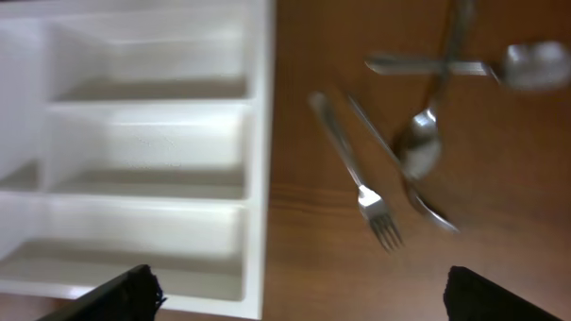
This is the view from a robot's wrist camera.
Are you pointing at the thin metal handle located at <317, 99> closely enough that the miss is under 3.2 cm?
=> Yes.
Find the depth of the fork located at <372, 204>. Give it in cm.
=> 33.0
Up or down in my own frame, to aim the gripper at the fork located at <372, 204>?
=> down
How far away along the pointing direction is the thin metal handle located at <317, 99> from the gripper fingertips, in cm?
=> 27.0
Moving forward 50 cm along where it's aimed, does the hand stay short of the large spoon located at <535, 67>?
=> No.
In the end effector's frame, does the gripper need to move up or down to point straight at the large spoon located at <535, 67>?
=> up
